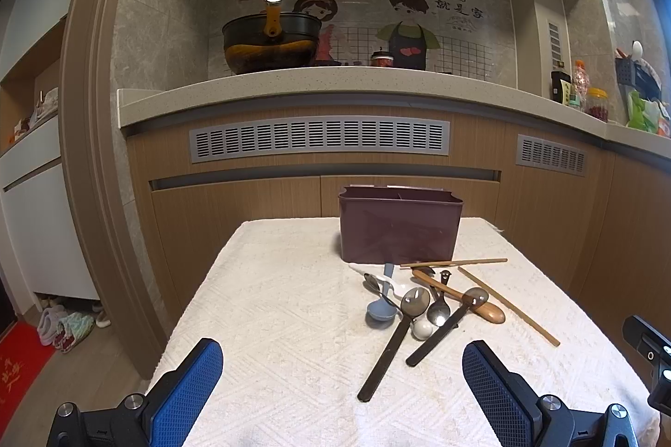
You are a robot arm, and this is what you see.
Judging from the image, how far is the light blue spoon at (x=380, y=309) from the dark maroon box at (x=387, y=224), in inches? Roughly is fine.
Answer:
6 in
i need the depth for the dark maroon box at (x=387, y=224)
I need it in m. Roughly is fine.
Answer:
0.41 m
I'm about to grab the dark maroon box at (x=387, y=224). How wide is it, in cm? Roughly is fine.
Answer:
18 cm
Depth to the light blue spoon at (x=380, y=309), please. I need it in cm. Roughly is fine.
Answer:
31 cm
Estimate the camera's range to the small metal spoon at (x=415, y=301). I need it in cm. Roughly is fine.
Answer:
32 cm
